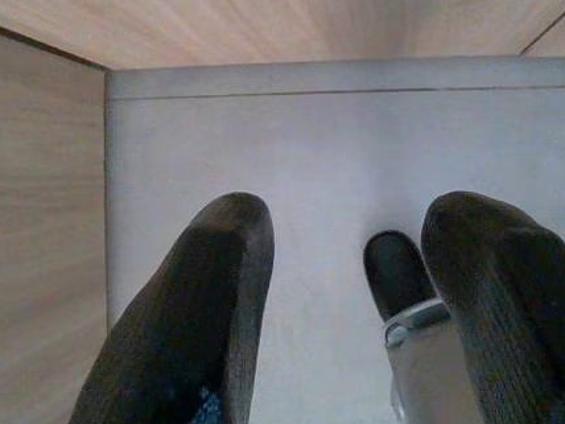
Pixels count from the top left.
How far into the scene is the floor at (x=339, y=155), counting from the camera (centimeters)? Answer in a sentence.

From the lens, the floor at (x=339, y=155) is about 65.6 cm away.

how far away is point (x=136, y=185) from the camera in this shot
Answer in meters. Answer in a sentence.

Measured from the camera, point (x=136, y=185) is 0.707 m away.

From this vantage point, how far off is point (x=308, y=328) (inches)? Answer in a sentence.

Point (x=308, y=328) has a depth from the camera of 27.0 in.

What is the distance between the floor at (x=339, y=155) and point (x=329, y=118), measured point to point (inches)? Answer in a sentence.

The distance from the floor at (x=339, y=155) to point (x=329, y=118) is 1.9 in.

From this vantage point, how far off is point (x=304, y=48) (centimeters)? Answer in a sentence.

Looking through the camera, point (x=304, y=48) is about 55.3 cm away.

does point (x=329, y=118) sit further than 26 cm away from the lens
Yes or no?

Yes.

